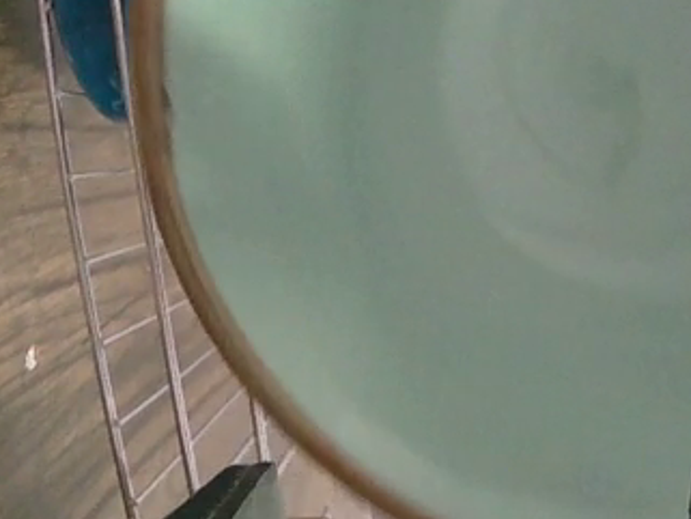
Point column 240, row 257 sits 4 inches from the camera.
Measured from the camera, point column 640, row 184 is 5 inches away.
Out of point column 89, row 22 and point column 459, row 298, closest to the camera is point column 459, row 298.
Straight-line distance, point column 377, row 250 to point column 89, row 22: 9 inches.
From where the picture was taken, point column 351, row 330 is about 4 inches away.
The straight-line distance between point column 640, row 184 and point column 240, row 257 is 2 inches.
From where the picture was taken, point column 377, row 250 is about 5 inches away.
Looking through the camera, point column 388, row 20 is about 5 inches away.
